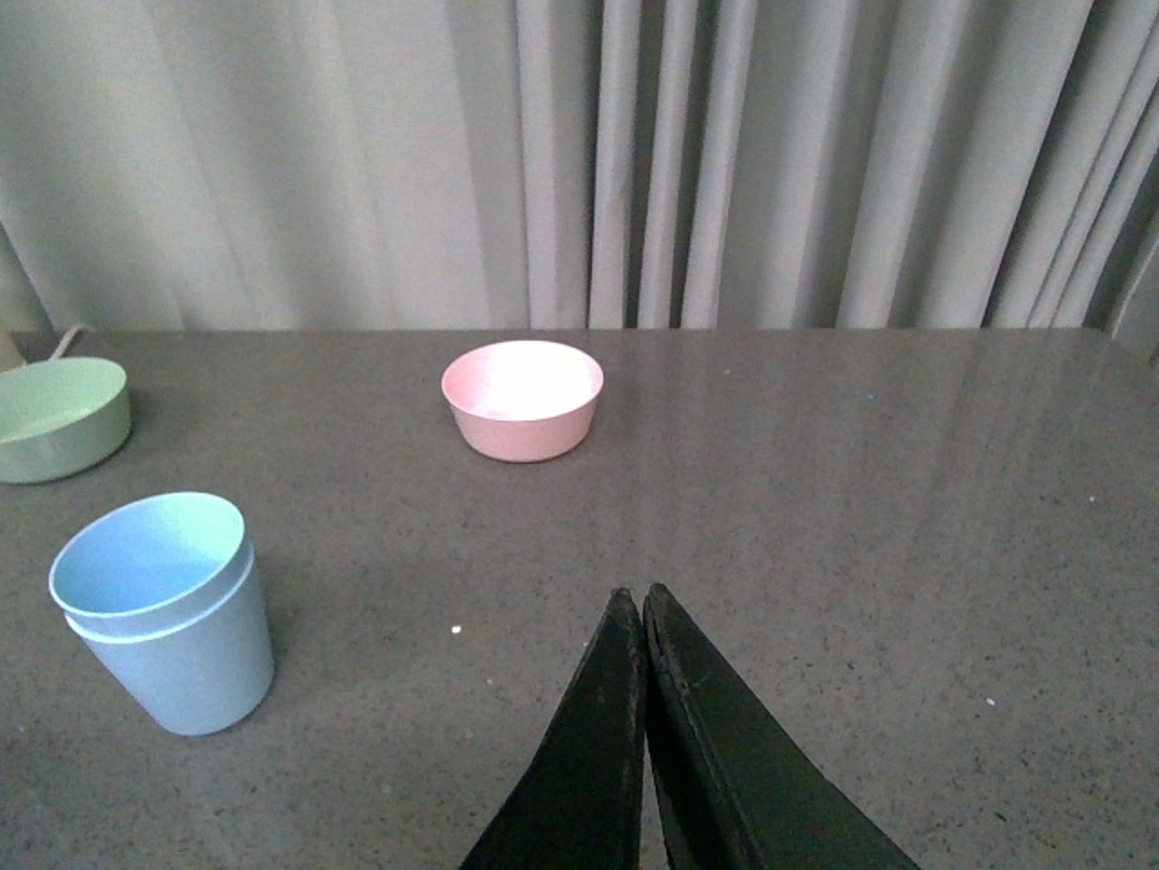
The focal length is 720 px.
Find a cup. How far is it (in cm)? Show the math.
Position in the image: (154, 584)
Edges: (128, 504), (209, 733)
Size in pixels = sqrt((209 - 128)^2 + (733 - 504)^2) = 243 px
Physical size ≈ 11.4 cm
Distance from the camera = focal length * physical size / size in pixels = 720 * 11.4 / 243 = 33.8 cm
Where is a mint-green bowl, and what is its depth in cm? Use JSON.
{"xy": [55, 448], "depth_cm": 49.7}
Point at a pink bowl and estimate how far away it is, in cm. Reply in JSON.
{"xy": [520, 397], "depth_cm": 59.6}
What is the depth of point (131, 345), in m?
0.695
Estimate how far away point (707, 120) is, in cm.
60.5
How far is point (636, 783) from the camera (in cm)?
6.5
